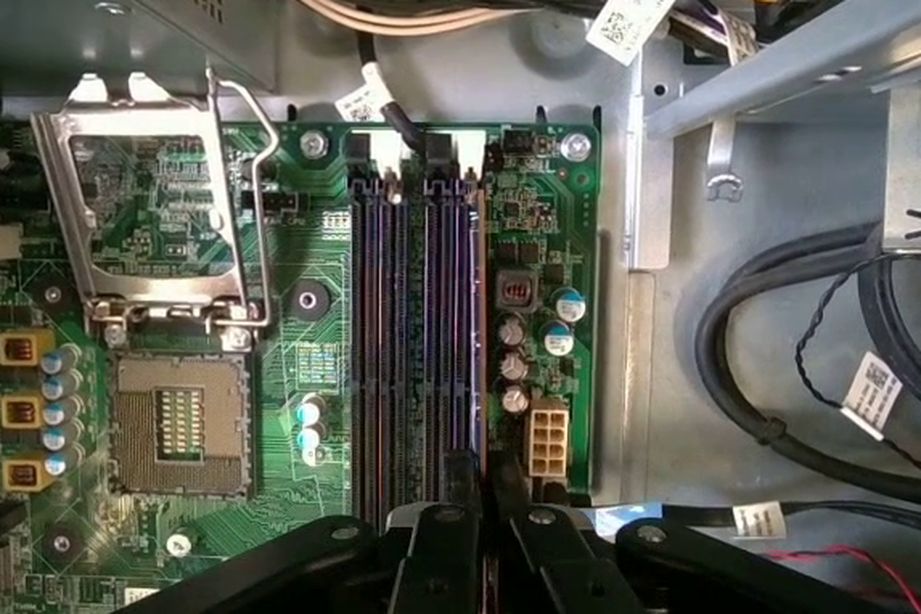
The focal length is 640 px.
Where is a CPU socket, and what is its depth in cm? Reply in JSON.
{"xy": [172, 420], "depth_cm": 18.3}
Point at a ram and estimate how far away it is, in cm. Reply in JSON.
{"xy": [481, 333], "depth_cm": 16.7}
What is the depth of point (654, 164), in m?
0.177
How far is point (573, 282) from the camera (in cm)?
17.7
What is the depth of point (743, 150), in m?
0.185
